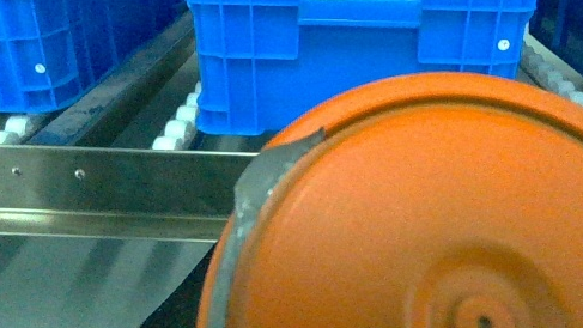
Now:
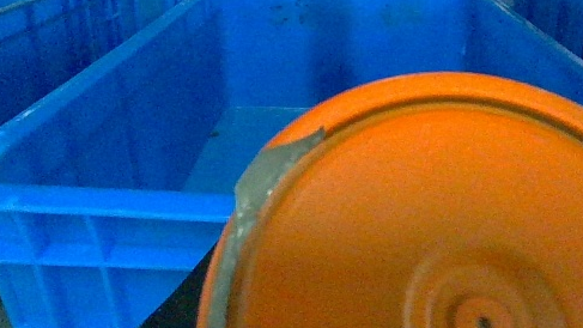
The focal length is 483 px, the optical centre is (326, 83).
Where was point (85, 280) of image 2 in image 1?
[233, 26]
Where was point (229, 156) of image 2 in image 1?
hidden
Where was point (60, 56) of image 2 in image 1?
out of view
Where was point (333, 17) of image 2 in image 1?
out of view
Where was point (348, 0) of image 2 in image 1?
out of view
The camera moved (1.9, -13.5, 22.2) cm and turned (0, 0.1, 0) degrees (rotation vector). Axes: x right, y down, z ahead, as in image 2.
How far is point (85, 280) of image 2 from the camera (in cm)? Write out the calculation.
Match in image 1: (233, 26)
Lens distortion: small
Without the rotation = (233, 26) rotated by (0, -0.1, 0) degrees = (232, 26)
Parallax in y = 26 - 280 = -254 px
Pixels from centre = 26 - 83 = -57 px
Depth = (focal length * move down - pixels from centre * move ahead) / parallax = (483 * (-13.5) - (-57) * 22.2) / (-254) = (-6520.5 - (-1265.4)) / (-254) = -5255.1 / (-254) = 20.7 cm
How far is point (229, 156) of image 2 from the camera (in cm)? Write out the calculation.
Match in image 1: hidden, so can't triangulate
Depth by eye ≈ 50.6 cm
